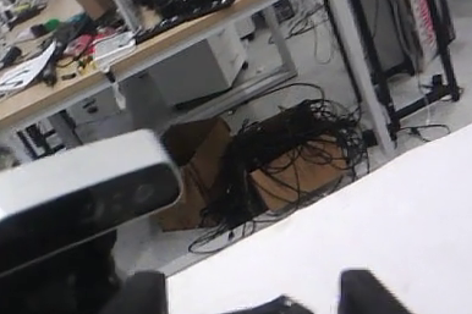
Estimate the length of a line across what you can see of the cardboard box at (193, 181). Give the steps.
Real span ≈ 41.3 cm
Opposite edges: (190, 228), (198, 121)
Span in pixels = √((198 − 190)² + (228 − 121)²) = 107 px
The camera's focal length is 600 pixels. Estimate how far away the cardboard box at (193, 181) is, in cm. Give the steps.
Depth = focal length × real span ÷ span in pixels = 600 × 41.3 ÷ 107 = 231.6 cm
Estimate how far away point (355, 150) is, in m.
2.026
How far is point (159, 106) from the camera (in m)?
3.334
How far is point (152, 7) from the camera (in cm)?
202.1
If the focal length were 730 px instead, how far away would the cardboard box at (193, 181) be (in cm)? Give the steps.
Depth = focal length × real span ÷ span in pixels = 730 × 41.3 ÷ 107 = 281.8 cm
